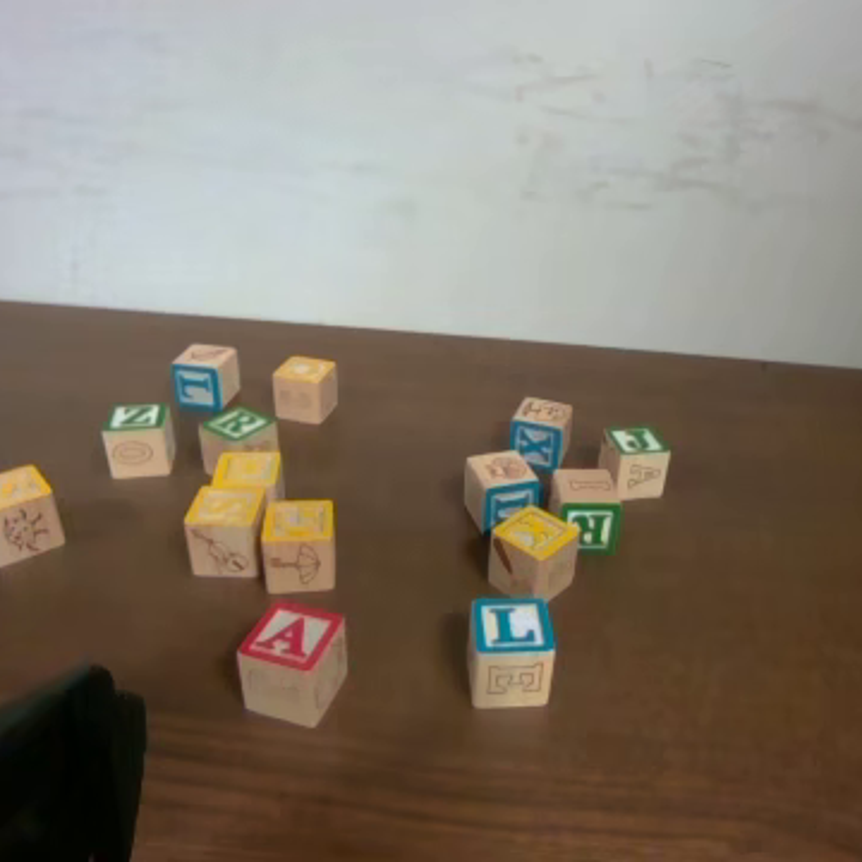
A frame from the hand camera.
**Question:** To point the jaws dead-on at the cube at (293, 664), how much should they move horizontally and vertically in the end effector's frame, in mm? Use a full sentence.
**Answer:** Move the gripper 76 mm to the left and 121 mm down.

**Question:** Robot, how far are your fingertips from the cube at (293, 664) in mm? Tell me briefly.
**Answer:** It's 204 mm.

